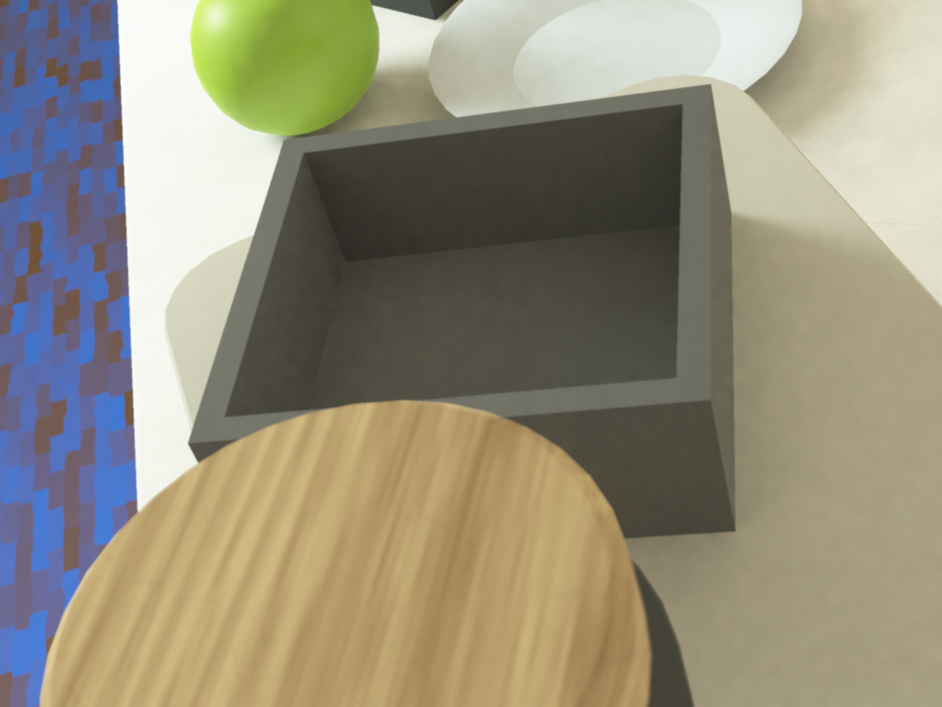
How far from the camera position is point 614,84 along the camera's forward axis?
68.0 centimetres

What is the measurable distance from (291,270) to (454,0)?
0.451 metres

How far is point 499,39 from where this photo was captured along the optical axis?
2.358 ft

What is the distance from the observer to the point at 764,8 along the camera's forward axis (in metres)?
0.679

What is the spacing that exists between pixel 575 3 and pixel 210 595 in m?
0.601

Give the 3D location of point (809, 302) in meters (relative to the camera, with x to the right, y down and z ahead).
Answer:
(0.073, -0.011, 0.337)

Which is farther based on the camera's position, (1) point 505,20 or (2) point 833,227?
(1) point 505,20

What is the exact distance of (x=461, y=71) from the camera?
0.698 meters

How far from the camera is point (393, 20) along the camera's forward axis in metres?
0.770

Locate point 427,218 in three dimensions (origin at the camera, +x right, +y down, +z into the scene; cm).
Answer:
(-1.0, -3.2, 36.8)

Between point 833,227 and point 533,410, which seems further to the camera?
point 833,227

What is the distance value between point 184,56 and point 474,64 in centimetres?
17.3

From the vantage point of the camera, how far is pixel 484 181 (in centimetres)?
35.8

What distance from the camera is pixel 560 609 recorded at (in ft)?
0.508

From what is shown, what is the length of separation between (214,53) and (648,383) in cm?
43.8

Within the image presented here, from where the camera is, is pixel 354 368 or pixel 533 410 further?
pixel 354 368

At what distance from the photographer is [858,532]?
0.291 m
